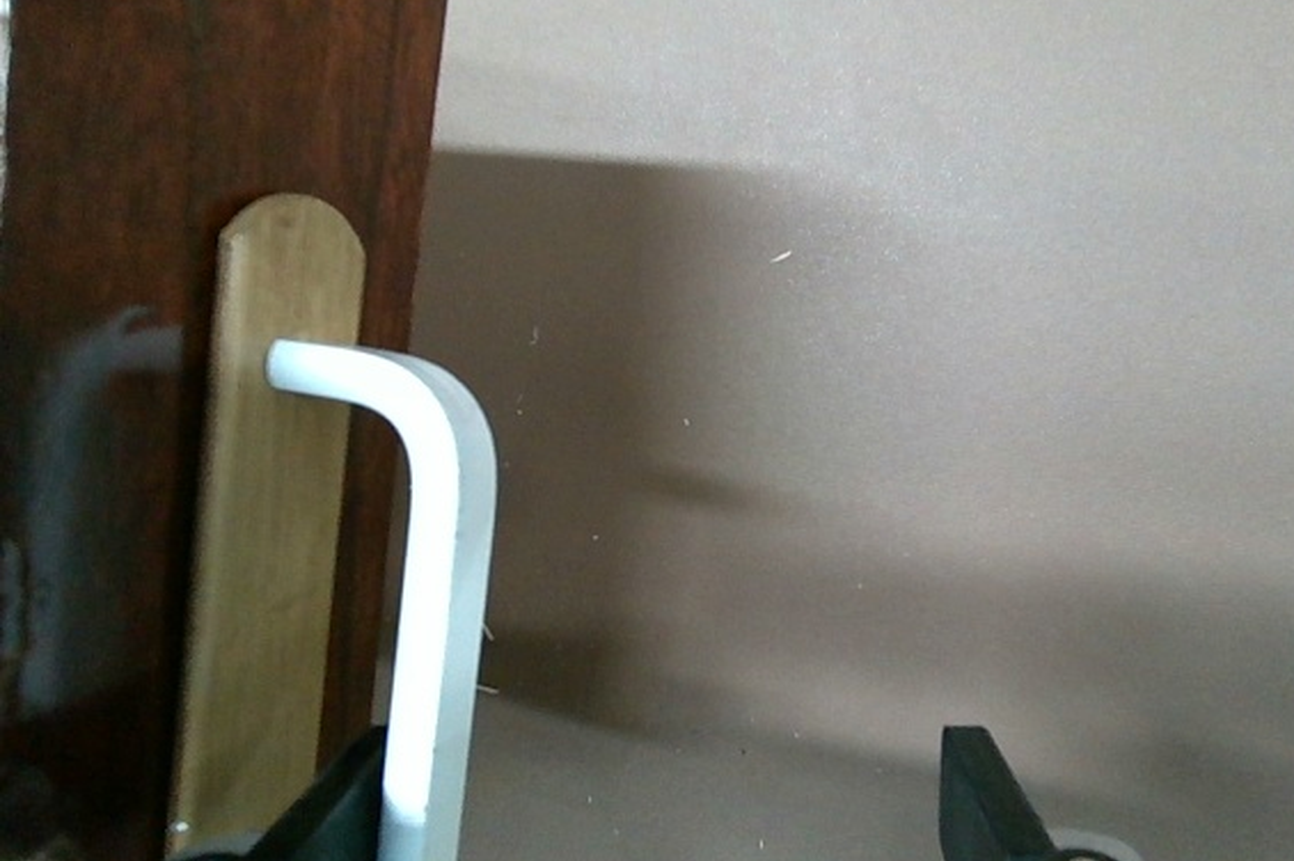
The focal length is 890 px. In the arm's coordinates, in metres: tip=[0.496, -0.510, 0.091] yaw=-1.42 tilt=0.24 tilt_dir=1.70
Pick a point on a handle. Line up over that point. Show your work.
Handle: at (438, 617)
Where the gripper would land: (788, 601)
Offset right in the picture ≈ -0.022 m
Offset up in the picture ≈ 0.038 m
Picture right, in the arm's axes = (cos(yaw), sin(yaw)) = (cos(-1.42), sin(-1.42)) = (0.150, -0.989)
Picture up, in the arm's axes = (-sin(yaw), cos(yaw)) = (0.989, 0.150)
Move = offset right × picture right + offset up × picture up = -0.022 × (0.150, -0.989) + 0.038 × (0.989, 0.150) = (0.034, 0.027) m
New position = tip + move = (0.496, -0.510) + (0.034, 0.027) = (0.530, -0.483) m
Distance to move = √(0.034² + 0.027²) = 0.043 m
Lined up already (within 0.02 m)? 0.043 ≥ 0.02, so no
